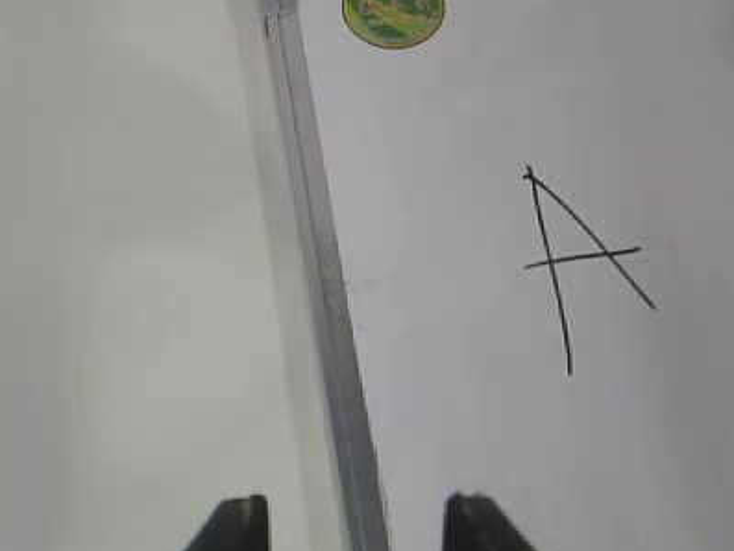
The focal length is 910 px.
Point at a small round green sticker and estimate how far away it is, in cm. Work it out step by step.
Pixel: (394, 6)
Endpoints: (344, 6), (444, 6)
Apparent size = 444 - 344 = 100 px
Real size ~ 5.4 cm
Distance from the camera = focal length * real size / apparent size = 910 * 5.4 / 100 = 49.1 cm
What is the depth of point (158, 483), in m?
0.411
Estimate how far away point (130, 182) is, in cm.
45.8
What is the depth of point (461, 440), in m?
0.420
